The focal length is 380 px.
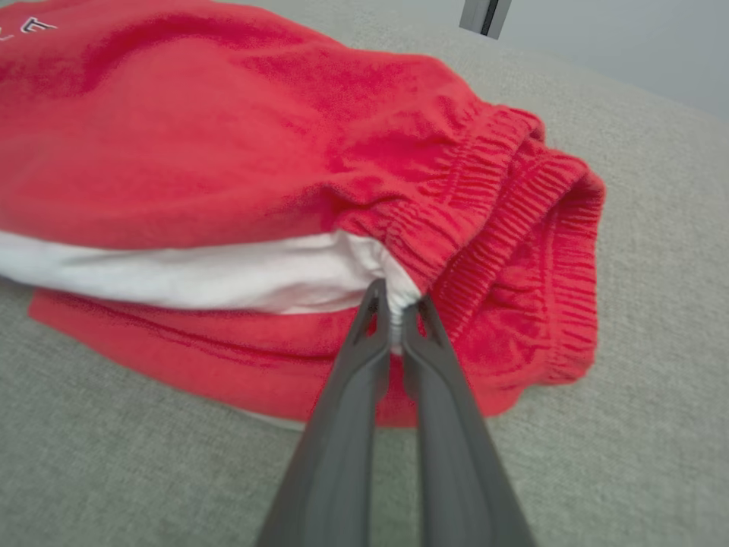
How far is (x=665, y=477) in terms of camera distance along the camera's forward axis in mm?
105

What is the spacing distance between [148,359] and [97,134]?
3.23 inches

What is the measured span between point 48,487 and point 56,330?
45 millimetres

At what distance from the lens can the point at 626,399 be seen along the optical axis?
0.385 feet

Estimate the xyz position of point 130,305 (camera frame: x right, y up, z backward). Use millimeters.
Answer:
(-71, -10, -119)

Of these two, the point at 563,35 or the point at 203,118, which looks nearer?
the point at 203,118

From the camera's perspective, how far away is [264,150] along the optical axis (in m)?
0.13

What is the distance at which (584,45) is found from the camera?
49.5 centimetres

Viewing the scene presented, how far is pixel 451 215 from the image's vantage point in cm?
10.0

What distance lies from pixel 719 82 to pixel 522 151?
0.59m

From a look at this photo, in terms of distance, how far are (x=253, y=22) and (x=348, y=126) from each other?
74 millimetres

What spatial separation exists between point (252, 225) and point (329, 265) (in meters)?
0.02

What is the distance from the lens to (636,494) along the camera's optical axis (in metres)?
0.10

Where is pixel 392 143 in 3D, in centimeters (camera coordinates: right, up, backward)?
(1.0, 4.4, -12.4)

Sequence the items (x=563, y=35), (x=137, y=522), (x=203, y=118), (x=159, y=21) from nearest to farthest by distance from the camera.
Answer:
(x=137, y=522)
(x=203, y=118)
(x=159, y=21)
(x=563, y=35)

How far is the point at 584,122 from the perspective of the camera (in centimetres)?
21.3

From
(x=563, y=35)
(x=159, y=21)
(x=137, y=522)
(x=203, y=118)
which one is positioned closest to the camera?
(x=137, y=522)

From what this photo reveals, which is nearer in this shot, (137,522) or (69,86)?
(137,522)

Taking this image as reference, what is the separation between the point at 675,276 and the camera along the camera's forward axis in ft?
0.48

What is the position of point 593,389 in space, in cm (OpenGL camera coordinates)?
(7.8, -4.0, -11.8)

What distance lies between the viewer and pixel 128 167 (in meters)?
0.12

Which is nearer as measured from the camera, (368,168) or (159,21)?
(368,168)

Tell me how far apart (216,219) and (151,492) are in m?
0.07
